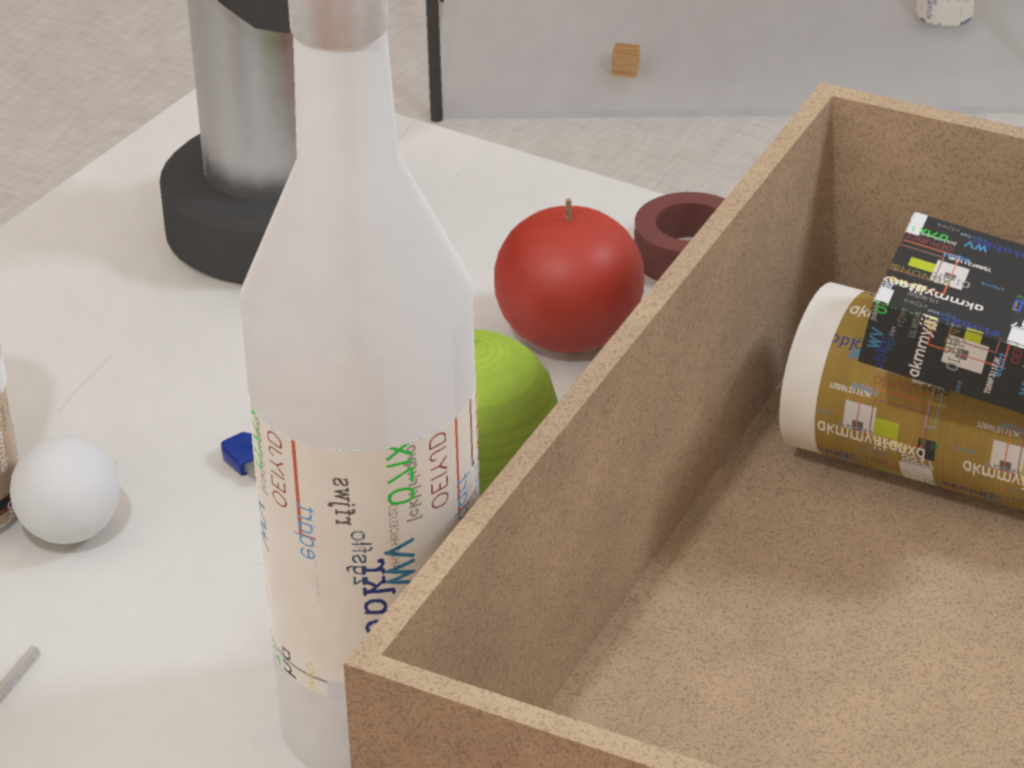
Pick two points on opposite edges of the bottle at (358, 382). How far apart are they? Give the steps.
True span ≈ 7.4 cm
Opposite edges: (248, 386), (475, 378)
Span in the image = √((475 − 248)² + (386 − 378)²) = 227 px
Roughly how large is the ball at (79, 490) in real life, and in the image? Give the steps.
True span ≈ 4.2 cm
Opposite edges: (10, 490), (119, 490)
Span in the image = 119 − 10 = 109 px
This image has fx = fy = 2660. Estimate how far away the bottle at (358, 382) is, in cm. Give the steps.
Depth = focal length × true span / span in the image = 2660 × 7.4 / 227 = 86.7 cm
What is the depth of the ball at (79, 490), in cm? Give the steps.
Depth = focal length × true span / span in the image = 2660 × 4.2 / 109 = 102.5 cm
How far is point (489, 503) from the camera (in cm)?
88.4
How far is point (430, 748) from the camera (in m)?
0.824
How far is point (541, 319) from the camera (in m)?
1.130
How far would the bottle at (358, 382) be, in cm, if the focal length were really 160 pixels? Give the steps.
Depth = focal length × true span / span in the image = 160 × 7.4 / 227 = 5.2 cm
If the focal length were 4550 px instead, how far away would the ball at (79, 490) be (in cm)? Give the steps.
Depth = focal length × true span / span in the image = 4550 × 4.2 / 109 = 175.3 cm
